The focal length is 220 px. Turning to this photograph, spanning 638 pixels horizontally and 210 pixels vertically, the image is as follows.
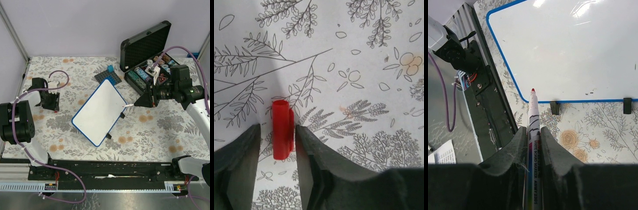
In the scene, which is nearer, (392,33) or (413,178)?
(413,178)

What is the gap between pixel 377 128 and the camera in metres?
0.173

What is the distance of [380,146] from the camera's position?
0.181m

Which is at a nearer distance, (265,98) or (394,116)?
(265,98)

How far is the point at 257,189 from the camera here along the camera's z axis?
16.8cm

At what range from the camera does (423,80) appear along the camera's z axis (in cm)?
16.7

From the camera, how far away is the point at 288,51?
0.430ft

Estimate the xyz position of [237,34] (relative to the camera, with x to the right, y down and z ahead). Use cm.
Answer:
(-4.7, -4.1, 11.9)

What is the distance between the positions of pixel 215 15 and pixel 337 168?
10.2 centimetres

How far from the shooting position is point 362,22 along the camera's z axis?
0.451 ft

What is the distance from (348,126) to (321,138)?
2.2cm

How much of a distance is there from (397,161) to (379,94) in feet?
0.220

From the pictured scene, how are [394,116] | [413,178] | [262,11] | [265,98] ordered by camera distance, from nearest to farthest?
[413,178] < [262,11] < [265,98] < [394,116]

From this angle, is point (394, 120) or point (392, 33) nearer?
point (392, 33)

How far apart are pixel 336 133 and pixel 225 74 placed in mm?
89

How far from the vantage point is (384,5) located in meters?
0.137

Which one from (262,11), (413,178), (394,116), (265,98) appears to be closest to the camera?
(413,178)

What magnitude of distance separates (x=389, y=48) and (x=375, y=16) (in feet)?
0.075

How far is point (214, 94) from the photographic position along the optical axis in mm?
128

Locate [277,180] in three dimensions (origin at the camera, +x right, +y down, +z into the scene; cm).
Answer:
(-3.3, 6.0, 16.9)

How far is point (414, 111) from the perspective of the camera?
17.6 cm

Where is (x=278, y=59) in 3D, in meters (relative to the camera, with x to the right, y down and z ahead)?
(-0.026, -0.028, 0.131)
